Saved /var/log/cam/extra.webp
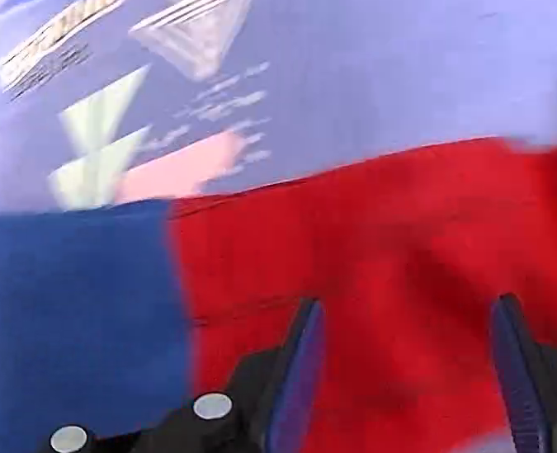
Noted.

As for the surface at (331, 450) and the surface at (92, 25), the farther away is the surface at (92, 25).
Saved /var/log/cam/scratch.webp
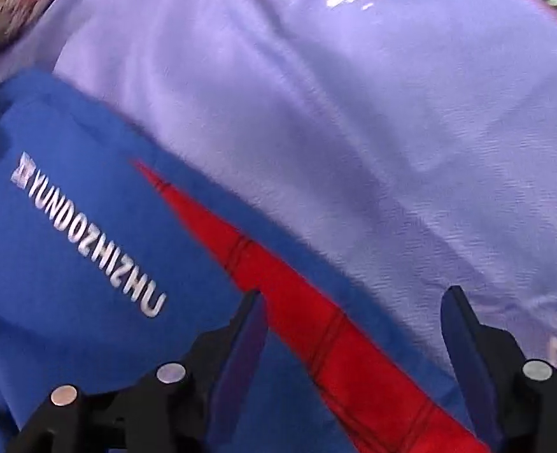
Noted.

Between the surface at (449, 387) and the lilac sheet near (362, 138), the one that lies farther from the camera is the lilac sheet near (362, 138).
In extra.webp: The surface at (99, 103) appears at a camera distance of 34 cm.
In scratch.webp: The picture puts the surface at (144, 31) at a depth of 22 cm.
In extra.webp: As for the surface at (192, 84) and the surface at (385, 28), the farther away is the surface at (192, 84).
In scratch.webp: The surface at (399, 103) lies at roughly 17 cm from the camera.
